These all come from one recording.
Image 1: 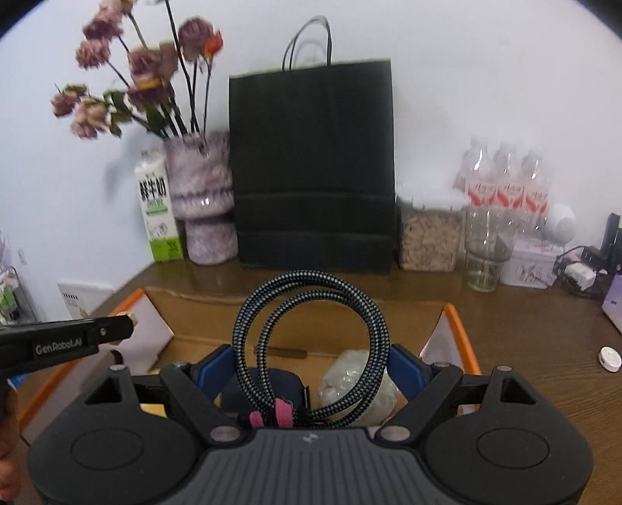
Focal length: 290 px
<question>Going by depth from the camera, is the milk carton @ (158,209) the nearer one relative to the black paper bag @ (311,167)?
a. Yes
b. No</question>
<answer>b.</answer>
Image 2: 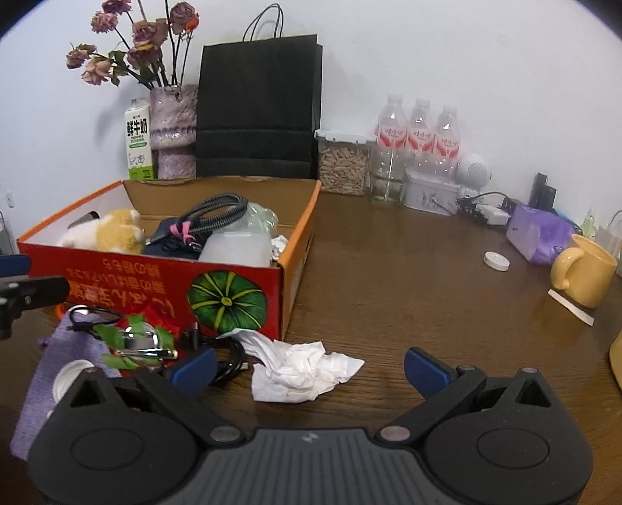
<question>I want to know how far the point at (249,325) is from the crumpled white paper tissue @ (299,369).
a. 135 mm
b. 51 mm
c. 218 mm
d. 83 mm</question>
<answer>b.</answer>
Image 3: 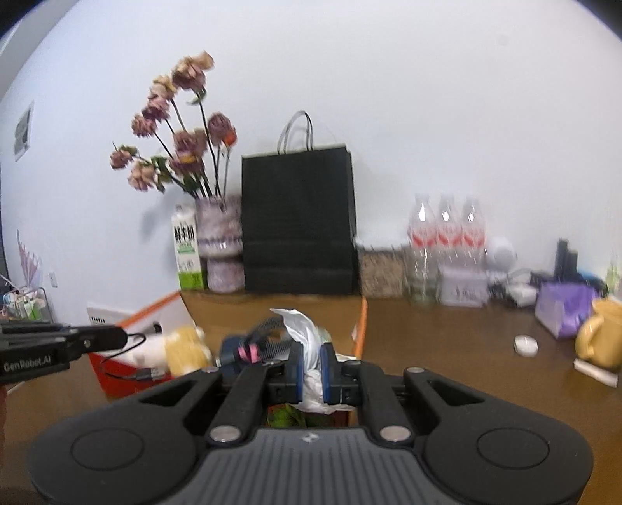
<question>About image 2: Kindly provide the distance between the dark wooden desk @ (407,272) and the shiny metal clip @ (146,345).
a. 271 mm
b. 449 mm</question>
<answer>a.</answer>
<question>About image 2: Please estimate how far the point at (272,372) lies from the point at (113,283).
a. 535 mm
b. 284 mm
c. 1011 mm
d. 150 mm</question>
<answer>d.</answer>
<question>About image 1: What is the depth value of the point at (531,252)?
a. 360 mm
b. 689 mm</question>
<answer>a.</answer>
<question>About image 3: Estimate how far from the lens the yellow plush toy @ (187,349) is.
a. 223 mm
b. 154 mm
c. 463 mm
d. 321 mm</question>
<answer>d.</answer>
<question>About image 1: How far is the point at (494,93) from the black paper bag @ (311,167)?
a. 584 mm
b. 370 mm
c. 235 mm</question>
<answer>b.</answer>
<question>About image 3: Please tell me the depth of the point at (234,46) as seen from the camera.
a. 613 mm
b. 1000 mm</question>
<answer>a.</answer>
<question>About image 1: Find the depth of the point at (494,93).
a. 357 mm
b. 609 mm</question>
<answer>a.</answer>
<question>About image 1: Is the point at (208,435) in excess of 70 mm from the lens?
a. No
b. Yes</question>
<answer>a.</answer>
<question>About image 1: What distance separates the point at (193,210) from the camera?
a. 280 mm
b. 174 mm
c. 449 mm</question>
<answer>c.</answer>
